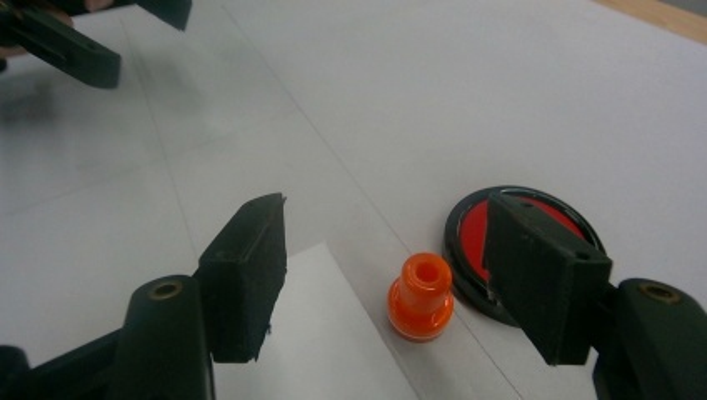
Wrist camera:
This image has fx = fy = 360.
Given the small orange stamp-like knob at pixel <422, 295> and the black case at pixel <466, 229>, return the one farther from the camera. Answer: The black case.
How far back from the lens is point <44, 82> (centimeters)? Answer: 28.4 centimetres.
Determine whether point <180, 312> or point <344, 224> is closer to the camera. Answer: Point <180, 312>.
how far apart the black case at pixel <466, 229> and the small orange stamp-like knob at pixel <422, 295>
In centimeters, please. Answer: 5.4 centimetres.
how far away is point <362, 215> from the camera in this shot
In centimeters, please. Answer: 19.1 centimetres.
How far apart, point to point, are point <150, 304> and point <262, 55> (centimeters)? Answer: 27.2 centimetres.
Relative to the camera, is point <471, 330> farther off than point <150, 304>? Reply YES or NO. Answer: YES.
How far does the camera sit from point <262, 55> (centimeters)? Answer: 29.5 centimetres.
